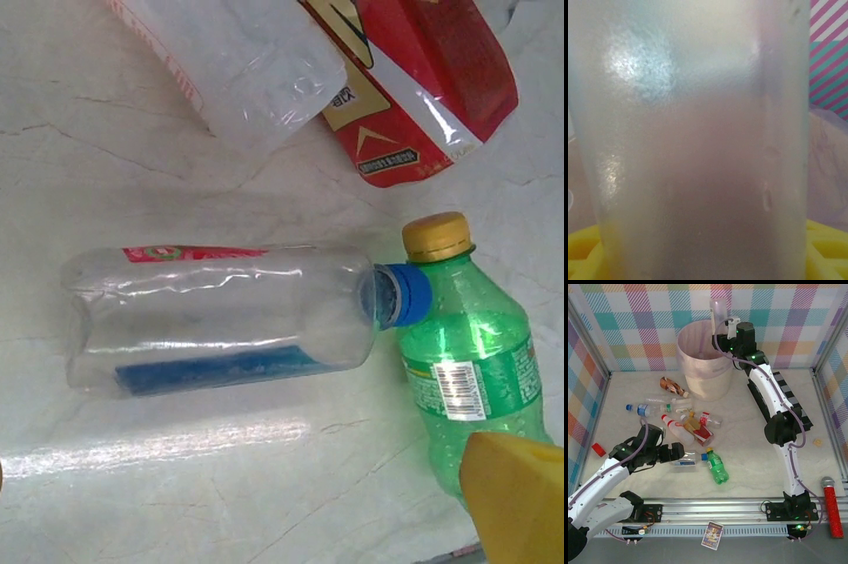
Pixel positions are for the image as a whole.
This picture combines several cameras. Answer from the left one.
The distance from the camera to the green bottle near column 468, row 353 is 21.2 centimetres.
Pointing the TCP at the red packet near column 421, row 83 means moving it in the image up.
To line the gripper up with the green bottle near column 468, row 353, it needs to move 11.1 centimetres to the right.
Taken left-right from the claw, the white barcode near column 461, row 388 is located 11.1 centimetres to the right.
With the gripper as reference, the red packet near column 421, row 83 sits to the right.
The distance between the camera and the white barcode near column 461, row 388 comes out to 21.6 centimetres.
